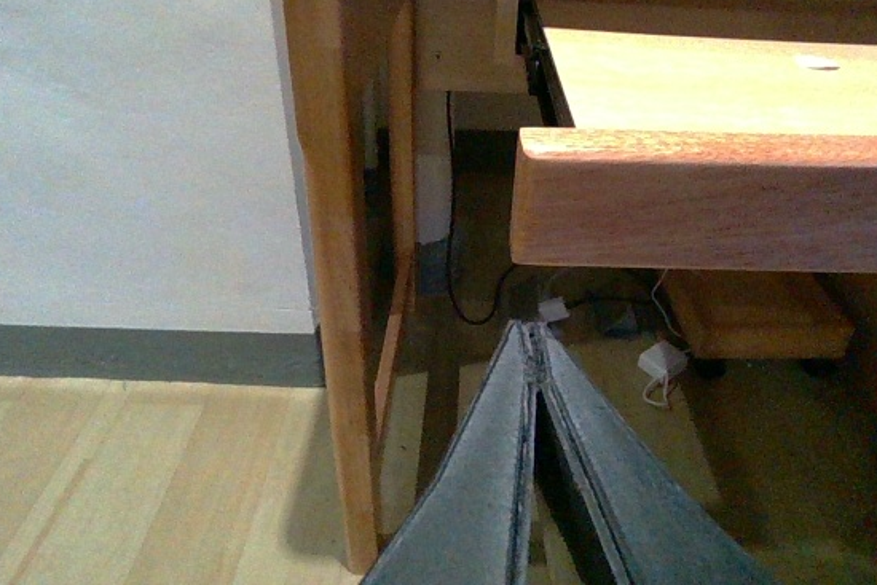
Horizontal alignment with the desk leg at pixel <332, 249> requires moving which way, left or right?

left

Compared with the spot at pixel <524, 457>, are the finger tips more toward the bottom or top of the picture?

The finger tips are closer to the top edge than the spot at pixel <524, 457>.

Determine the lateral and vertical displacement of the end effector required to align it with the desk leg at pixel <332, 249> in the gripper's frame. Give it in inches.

Move 4.5 inches to the left and 8.2 inches down.

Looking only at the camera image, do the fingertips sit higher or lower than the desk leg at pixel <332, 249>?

In the camera image, the fingertips appear lower than the desk leg at pixel <332, 249>.

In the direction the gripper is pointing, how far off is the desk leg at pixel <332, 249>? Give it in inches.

13.6 inches more.

